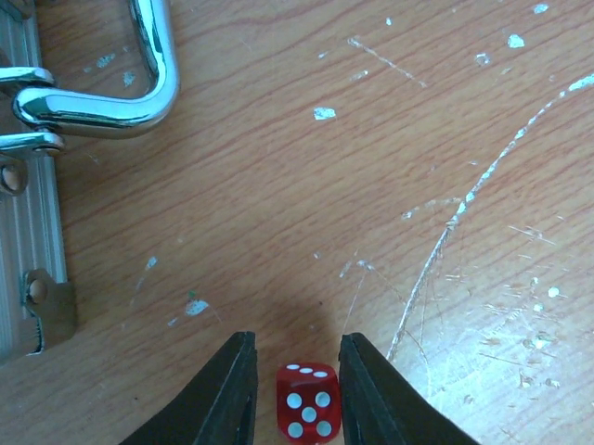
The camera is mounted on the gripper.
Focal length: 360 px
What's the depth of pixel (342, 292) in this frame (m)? 0.105m
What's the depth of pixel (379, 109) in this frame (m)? 0.109m
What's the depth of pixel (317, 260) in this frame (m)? 0.105m
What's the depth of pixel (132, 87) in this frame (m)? 0.107m
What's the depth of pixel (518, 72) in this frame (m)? 0.110m
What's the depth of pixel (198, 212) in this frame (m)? 0.106m
